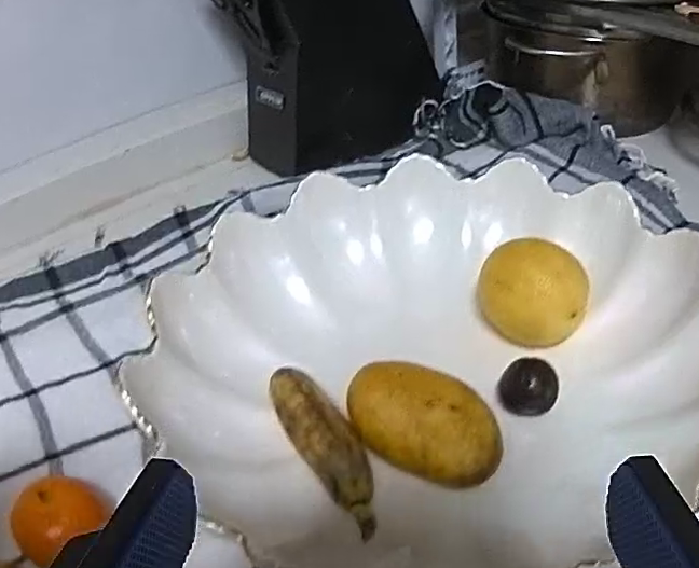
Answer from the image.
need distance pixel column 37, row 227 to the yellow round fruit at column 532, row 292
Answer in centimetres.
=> 41.9 cm
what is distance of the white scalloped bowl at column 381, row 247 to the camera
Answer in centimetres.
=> 40.1 cm
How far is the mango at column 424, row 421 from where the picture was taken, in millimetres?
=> 276 mm
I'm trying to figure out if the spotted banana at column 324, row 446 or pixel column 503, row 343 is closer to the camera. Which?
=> The spotted banana at column 324, row 446
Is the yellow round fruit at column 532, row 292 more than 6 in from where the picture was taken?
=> Yes
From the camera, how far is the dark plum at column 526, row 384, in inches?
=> 11.9 in
